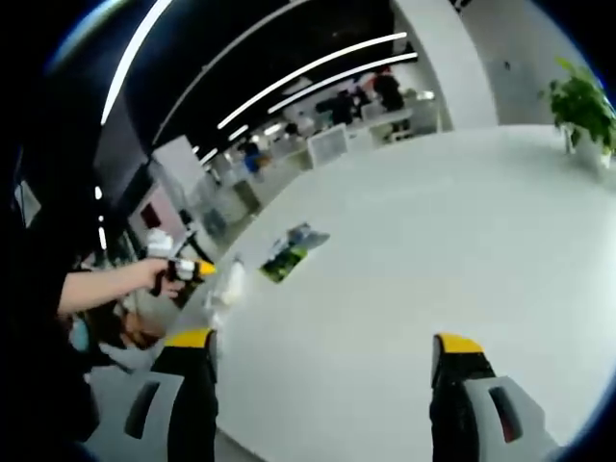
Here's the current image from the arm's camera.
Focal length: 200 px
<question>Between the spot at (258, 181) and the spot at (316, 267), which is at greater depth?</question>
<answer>spot at (258, 181)</answer>
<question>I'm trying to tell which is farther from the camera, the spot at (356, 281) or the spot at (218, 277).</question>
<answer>spot at (218, 277)</answer>
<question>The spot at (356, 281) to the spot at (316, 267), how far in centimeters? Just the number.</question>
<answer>10.1</answer>
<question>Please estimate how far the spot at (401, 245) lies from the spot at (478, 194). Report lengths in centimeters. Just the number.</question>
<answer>22.4</answer>
